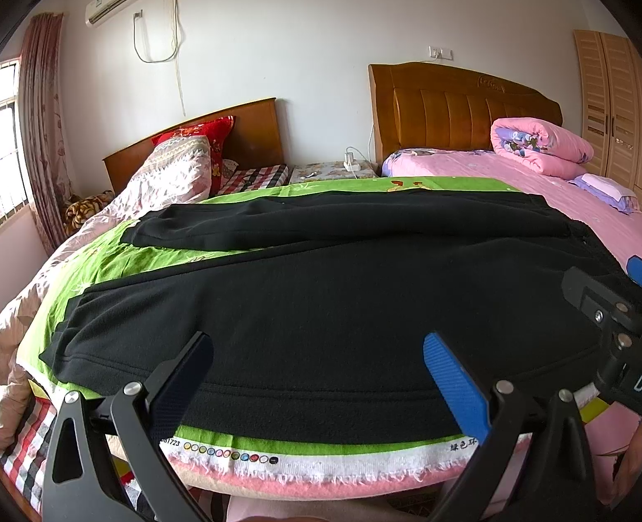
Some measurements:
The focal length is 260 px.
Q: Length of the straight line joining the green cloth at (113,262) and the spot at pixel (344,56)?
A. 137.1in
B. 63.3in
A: B
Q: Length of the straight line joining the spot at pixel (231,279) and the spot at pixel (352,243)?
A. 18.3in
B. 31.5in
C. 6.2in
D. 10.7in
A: C
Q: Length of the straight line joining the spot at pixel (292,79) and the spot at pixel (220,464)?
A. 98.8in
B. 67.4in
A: B
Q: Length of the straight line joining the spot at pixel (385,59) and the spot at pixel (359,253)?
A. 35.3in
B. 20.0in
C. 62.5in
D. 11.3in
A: C
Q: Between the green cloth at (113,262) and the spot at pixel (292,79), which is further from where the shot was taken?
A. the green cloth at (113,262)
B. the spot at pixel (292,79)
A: B
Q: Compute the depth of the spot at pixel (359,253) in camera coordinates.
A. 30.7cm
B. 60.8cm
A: A
